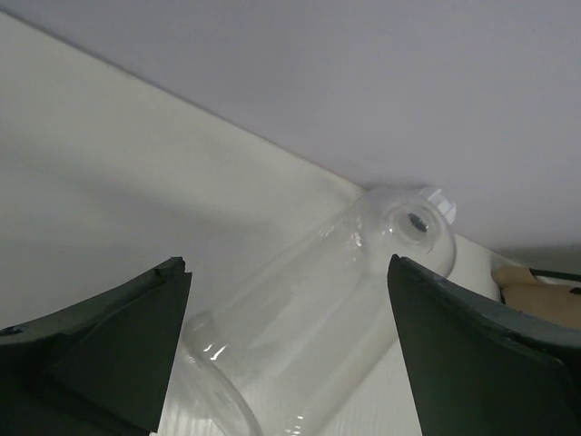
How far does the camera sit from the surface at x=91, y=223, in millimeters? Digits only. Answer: 153
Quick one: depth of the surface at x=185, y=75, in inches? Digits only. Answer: 6.6
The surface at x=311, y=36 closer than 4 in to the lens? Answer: no
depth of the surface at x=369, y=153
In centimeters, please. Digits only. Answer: 20.8
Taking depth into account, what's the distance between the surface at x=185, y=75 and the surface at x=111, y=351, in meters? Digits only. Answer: 0.131
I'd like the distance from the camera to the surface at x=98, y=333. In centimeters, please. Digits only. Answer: 8.0
